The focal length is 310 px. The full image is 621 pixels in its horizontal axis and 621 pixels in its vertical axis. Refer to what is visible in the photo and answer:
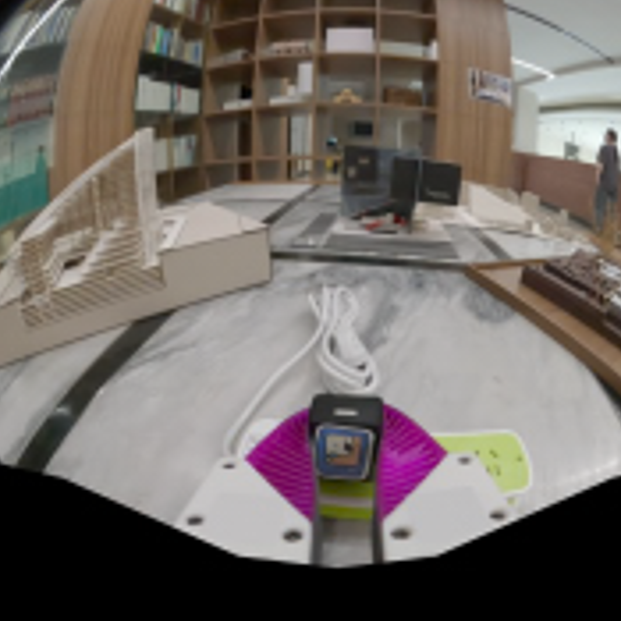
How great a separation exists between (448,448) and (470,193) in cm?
113.4

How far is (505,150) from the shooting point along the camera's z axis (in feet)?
6.986

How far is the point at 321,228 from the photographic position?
75.7 cm

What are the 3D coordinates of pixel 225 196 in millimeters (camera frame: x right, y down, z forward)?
(-393, -503, 1300)

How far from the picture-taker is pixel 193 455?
0.701 ft

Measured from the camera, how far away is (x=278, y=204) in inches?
42.26

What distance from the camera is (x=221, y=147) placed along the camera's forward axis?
9.776ft

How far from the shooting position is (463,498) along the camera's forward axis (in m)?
0.072

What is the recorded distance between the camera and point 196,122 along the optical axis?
2507mm

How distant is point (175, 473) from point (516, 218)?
1.132 metres

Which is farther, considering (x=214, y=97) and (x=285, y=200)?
(x=214, y=97)

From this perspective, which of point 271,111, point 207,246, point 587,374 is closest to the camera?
point 587,374

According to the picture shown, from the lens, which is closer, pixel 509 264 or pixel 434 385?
pixel 434 385

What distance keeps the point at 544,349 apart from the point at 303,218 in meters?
0.714

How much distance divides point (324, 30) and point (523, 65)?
16.754 feet

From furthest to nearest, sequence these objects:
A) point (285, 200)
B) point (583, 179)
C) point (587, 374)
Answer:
point (583, 179), point (285, 200), point (587, 374)

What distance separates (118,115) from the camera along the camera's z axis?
141.9cm

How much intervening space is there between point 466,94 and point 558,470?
2971 mm

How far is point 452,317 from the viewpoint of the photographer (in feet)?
1.263

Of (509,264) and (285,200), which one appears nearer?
(509,264)

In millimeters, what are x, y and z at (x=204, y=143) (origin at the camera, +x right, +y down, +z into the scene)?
(-1095, -1618, 2630)

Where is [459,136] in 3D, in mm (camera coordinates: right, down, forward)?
(1294, -1524, 2191)

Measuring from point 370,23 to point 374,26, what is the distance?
0.193 ft
